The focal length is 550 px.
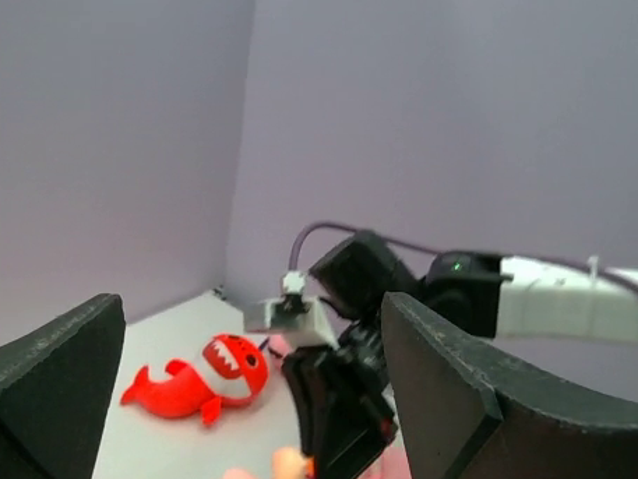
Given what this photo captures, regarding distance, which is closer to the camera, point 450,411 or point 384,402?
point 450,411

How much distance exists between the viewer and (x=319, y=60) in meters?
0.940

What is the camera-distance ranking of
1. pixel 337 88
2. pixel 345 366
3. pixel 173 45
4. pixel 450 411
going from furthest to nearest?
1. pixel 337 88
2. pixel 173 45
3. pixel 345 366
4. pixel 450 411

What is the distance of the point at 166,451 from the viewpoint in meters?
0.746

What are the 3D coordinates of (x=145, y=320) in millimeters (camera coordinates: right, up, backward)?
(-335, -156, -1029)

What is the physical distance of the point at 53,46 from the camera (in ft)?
2.304

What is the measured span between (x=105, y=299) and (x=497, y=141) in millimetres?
761

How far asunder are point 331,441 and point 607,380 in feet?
1.765

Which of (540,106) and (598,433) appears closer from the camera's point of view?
(598,433)

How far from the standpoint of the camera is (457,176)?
0.857 m

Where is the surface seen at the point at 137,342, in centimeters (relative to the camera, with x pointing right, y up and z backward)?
(-32.8, -18.6, -96.0)

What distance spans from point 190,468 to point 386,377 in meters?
0.394

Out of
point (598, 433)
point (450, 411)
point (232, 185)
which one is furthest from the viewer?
point (232, 185)

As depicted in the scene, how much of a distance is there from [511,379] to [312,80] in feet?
3.025

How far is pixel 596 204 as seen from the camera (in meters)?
0.760

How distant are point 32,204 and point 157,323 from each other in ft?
1.171

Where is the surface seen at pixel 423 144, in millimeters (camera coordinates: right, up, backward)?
(162, 149, -874)

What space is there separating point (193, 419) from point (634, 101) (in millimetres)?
738

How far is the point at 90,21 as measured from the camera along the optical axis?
0.732m

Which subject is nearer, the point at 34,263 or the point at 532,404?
the point at 532,404

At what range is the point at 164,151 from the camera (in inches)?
36.57

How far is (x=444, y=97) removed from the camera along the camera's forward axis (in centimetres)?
83.7

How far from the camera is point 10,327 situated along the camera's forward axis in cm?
80.1
